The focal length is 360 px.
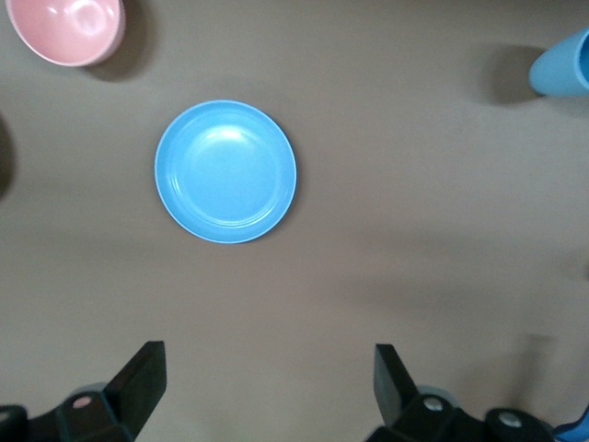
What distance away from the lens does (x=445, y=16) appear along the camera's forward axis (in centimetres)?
46.4

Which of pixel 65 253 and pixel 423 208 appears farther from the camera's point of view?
pixel 65 253

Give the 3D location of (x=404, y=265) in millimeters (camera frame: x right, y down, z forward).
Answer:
(162, 65, 536)

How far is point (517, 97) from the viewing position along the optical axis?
482mm

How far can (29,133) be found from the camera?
51.3cm

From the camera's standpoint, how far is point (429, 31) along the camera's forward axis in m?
0.47

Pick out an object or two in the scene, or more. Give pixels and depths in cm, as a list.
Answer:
- blue plate (225,171): 51.1 cm

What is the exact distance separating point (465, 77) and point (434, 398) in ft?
1.59

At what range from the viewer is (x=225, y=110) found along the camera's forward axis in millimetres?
489

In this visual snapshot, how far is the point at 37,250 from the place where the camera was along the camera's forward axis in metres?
0.55

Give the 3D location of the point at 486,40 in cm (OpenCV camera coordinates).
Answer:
(25.2, -24.1, 46.9)

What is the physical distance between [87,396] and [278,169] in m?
0.42

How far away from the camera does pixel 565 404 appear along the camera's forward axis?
57.7 cm

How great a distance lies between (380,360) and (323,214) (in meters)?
0.39

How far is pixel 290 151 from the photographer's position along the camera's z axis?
1.614 feet

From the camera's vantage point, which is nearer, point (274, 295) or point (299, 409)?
point (274, 295)

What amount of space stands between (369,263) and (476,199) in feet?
0.59

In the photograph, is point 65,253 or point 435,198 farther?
point 65,253
